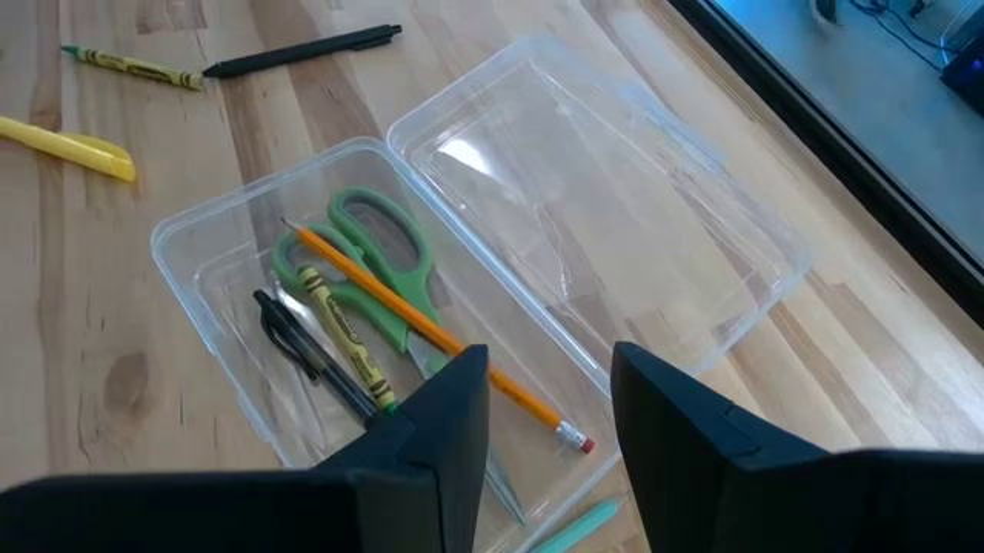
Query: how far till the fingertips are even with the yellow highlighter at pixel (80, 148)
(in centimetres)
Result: 19 cm
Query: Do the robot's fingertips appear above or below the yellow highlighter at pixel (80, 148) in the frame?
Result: Below
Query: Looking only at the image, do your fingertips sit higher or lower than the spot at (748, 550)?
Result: Higher
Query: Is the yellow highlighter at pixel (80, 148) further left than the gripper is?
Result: Yep
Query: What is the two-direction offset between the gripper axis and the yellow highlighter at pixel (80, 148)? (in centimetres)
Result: Left: 25 cm, then up: 3 cm
